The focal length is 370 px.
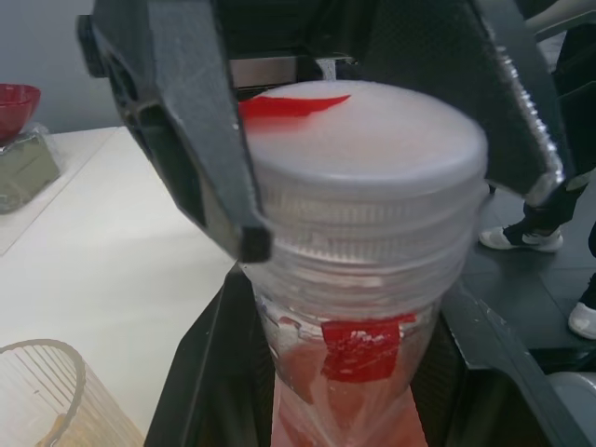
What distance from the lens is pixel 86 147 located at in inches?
22.99

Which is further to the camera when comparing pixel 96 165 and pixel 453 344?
pixel 96 165

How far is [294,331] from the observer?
57 millimetres

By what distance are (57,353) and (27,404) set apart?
32 mm

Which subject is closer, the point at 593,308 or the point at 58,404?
the point at 58,404

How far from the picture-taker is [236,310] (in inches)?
2.47

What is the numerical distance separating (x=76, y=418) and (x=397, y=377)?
0.416 feet

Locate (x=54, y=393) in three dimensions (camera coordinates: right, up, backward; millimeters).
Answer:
(-110, -77, -164)

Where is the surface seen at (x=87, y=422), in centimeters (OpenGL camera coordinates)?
(-7.9, -7.5, -13.6)

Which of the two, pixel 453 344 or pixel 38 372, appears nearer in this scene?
pixel 453 344

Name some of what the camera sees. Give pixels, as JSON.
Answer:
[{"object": "cap", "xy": [372, 150]}]

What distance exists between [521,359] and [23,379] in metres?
0.19

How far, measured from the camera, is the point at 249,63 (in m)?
0.10

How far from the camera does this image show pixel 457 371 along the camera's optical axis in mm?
55

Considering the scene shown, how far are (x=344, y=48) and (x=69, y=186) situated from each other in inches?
19.49

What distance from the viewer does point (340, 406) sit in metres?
0.06

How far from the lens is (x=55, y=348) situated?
0.15m

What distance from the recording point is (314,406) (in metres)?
0.06
